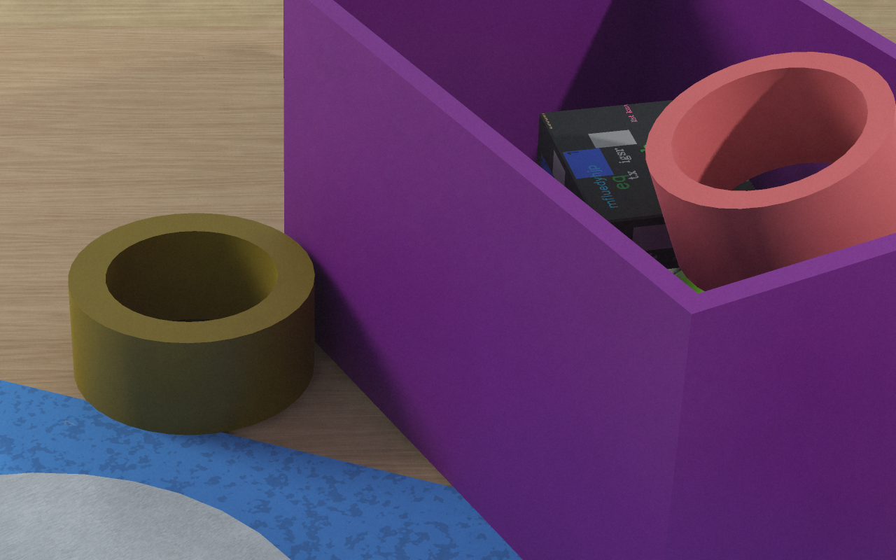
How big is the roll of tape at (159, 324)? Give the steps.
Real size: about 10.6 cm
Endpoints: (71, 329), (313, 318)
Size in the image = sqrt((313 - 71)^2 + (329 - 318)^2) = 242 px
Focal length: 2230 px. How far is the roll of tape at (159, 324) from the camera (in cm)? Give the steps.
Depth = focal length * real size / size in the image = 2230 * 10.6 / 242 = 97.7 cm
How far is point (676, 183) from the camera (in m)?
0.841
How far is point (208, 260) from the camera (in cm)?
102.8
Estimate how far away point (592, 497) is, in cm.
84.0
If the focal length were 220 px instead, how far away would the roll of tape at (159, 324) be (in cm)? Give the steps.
Depth = focal length * real size / size in the image = 220 * 10.6 / 242 = 9.6 cm
